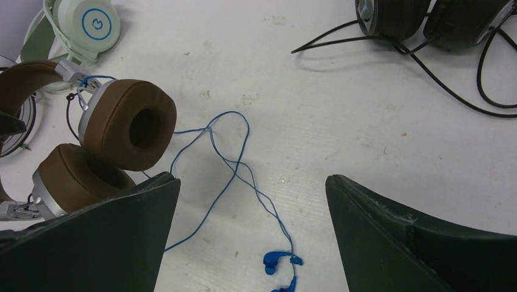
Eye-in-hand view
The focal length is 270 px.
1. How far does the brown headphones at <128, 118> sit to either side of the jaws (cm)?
Left: 9.5cm
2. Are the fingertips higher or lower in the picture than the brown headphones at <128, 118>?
Lower
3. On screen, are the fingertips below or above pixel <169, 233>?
Above
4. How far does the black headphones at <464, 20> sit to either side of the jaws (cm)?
Right: 20.7cm
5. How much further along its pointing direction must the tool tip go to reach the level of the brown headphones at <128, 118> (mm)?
64mm
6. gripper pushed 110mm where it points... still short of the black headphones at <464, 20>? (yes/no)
Yes
